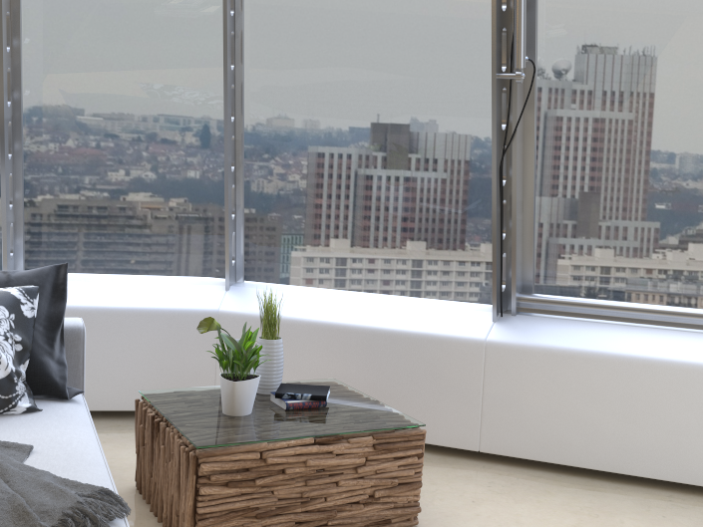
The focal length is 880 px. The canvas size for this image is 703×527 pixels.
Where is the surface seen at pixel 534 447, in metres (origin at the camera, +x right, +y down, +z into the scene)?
(0.92, 0.92, 4.43)

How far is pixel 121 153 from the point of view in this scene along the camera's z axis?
5158mm

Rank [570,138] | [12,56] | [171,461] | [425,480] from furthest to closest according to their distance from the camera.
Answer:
[12,56] > [570,138] > [425,480] > [171,461]

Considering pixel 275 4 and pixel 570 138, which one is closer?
pixel 570 138

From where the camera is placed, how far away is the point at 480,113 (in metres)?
4.63

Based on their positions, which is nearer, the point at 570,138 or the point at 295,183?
the point at 570,138

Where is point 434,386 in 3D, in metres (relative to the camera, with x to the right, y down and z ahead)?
(0.43, 0.63, 4.60)

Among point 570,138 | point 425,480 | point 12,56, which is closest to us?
point 425,480

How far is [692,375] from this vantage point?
413cm

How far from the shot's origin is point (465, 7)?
447 centimetres

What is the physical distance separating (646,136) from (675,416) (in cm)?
137

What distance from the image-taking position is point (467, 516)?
379 centimetres

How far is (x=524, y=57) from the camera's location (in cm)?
416

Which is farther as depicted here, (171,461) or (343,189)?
(343,189)

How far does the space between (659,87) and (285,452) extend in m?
2.53

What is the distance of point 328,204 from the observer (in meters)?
5.15

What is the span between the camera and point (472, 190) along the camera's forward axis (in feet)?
15.7

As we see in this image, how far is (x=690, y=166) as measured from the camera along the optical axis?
4331mm

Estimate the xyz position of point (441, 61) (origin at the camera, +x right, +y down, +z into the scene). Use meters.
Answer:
(0.47, -1.07, 4.61)

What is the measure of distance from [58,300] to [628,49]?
2.91 meters

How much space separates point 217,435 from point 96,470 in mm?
557

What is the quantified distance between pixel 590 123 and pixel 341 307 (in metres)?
1.68

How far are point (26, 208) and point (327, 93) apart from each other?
1.89 metres
